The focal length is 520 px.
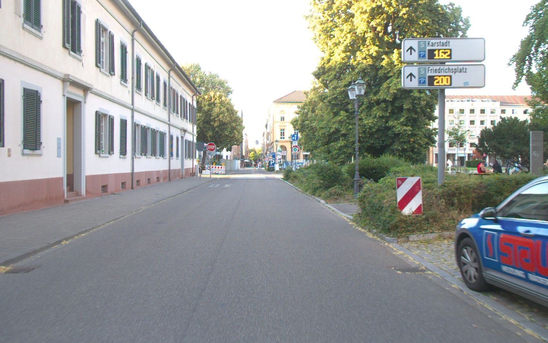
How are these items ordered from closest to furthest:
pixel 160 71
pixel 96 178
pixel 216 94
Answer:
1. pixel 96 178
2. pixel 160 71
3. pixel 216 94

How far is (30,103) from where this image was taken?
569 inches

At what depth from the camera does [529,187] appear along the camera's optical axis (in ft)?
17.9

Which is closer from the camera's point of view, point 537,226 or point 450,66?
point 537,226

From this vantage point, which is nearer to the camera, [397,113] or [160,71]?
[160,71]

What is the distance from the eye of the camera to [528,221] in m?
5.29

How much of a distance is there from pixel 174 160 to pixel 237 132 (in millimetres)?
30084

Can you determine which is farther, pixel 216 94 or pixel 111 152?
pixel 216 94

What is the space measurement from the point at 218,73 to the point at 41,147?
61.4 m

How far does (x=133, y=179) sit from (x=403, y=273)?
21.1 metres

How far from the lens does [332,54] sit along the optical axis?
148ft

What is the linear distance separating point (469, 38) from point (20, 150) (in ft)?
38.4

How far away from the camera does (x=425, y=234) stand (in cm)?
1027

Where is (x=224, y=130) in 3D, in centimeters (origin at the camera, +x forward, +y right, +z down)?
(6977, -664, -522)

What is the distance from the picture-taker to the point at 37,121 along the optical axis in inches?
582

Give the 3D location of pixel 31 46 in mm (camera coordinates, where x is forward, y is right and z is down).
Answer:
(14637, -6894, -3379)

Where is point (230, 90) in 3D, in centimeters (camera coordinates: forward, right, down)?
(7507, -625, -1120)

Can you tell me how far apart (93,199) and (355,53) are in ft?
92.7

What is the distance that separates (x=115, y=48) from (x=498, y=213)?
20.7m

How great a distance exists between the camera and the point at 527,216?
221 inches

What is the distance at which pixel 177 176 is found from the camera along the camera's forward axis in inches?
1655

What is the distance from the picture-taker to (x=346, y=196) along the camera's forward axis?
2025 cm

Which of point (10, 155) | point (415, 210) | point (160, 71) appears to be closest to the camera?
point (415, 210)
